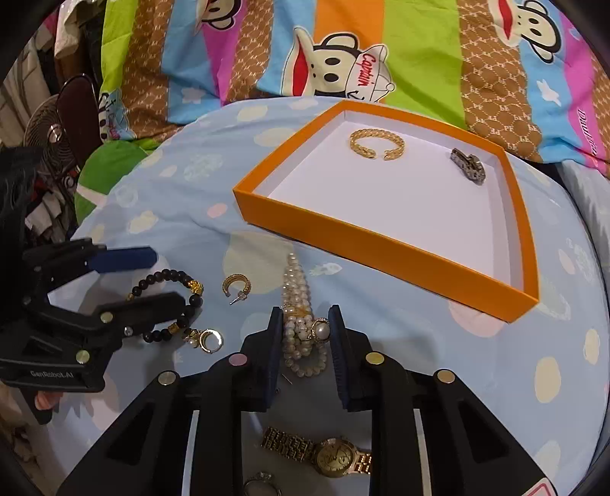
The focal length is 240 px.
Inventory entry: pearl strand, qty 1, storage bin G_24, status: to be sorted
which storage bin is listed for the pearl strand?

G_24

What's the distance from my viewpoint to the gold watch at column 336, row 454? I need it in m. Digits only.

0.081

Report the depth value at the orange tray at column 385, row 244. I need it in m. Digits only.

0.118

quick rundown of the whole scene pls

Jewellery is spread over a spotted light blue cloth, including pearls, a beaded bracelet, hoop-shaped pieces and a watch. A shallow box with a white inside holds two more pieces, and a colourful cartoon-print fabric is behind it. Black gripper hardware comes in from the left and the bottom.

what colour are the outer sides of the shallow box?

Orange

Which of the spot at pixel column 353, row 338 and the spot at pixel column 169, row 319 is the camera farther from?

spot at pixel column 169, row 319

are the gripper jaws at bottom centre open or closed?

Partly open, with a gap between them

